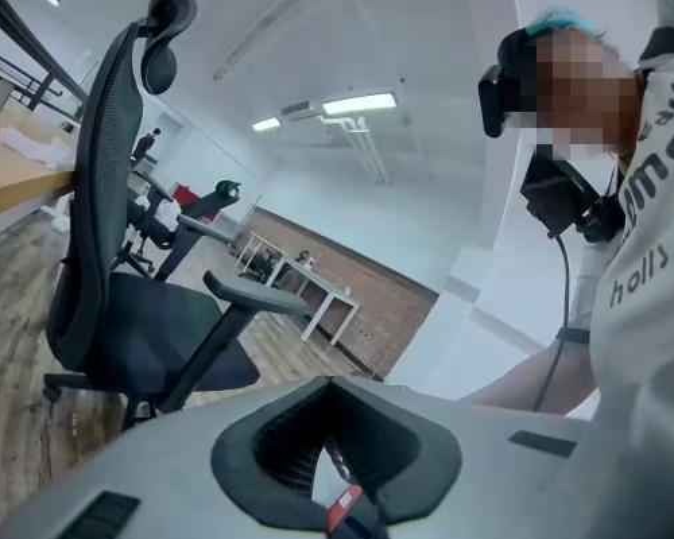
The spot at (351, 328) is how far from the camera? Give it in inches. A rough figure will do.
116 in
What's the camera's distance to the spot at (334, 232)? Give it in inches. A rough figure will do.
145 in
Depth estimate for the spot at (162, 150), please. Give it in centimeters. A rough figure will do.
372 cm
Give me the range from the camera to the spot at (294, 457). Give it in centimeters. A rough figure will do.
7 cm
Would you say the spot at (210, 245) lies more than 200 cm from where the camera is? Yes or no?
yes
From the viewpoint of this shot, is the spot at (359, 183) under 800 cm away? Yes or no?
yes
